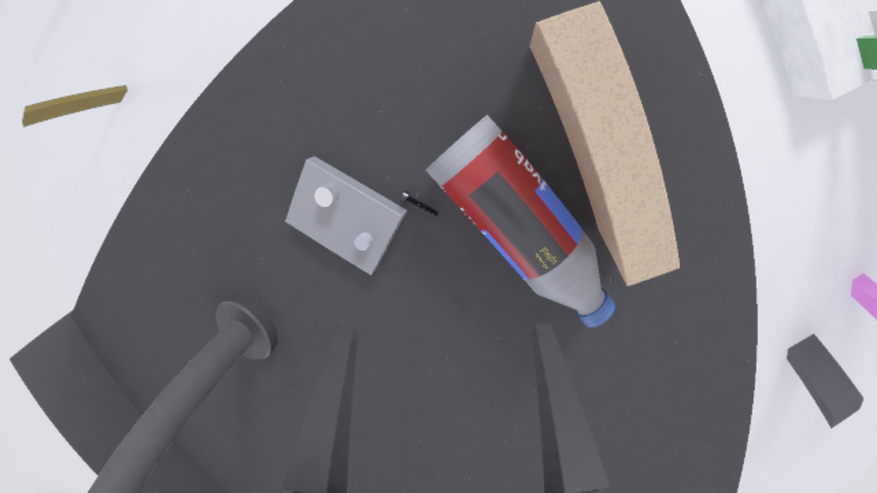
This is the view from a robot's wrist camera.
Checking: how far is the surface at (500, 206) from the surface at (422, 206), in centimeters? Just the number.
8.5
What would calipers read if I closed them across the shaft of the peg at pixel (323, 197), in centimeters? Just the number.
1.7
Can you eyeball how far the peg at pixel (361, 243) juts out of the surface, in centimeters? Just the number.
1.0
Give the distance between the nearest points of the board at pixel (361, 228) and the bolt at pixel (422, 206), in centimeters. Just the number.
0.7
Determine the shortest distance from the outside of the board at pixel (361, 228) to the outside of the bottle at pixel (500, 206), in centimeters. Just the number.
4.9
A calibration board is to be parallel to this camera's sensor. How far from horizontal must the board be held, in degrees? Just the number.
27
